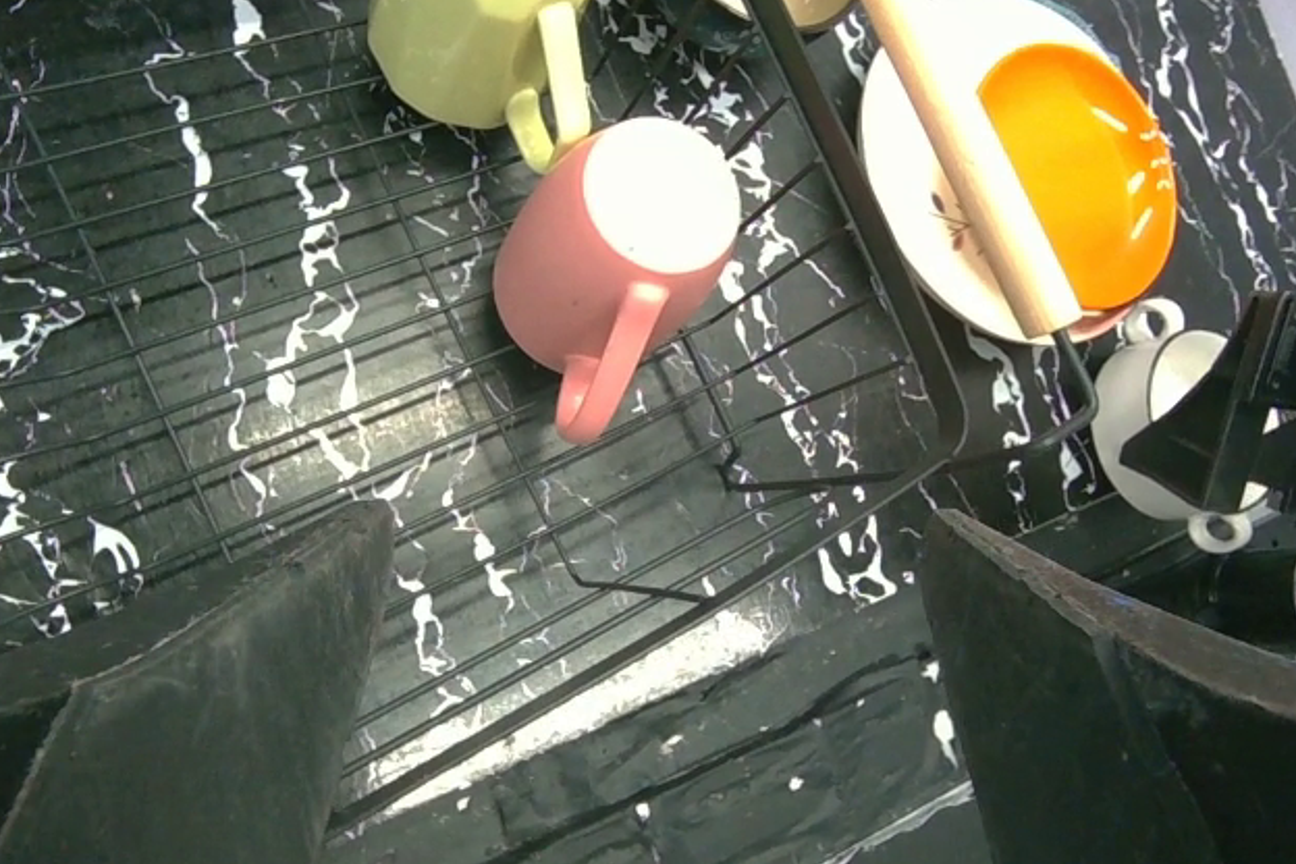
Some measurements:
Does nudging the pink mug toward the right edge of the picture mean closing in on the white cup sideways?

yes

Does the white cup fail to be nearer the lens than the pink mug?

yes

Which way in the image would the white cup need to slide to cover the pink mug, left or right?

left

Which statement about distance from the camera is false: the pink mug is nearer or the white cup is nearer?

the white cup is nearer

